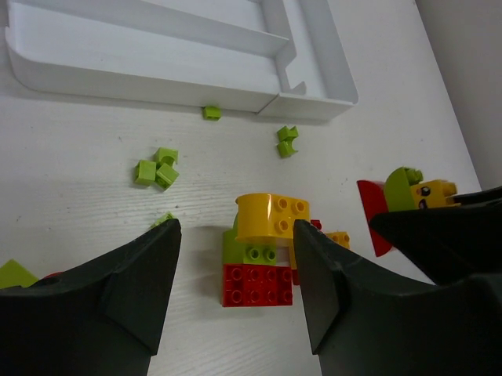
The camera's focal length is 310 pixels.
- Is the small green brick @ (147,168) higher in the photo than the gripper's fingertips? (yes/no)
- Yes.
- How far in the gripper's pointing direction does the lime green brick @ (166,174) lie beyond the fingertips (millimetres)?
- I'd say 87 mm.
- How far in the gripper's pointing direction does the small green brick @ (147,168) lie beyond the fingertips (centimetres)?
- Approx. 8.6 cm.
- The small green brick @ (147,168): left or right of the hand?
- Left, no doubt.
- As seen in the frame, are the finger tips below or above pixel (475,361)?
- The finger tips appear above pixel (475,361) in the frame.
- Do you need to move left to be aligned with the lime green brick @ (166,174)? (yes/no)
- yes
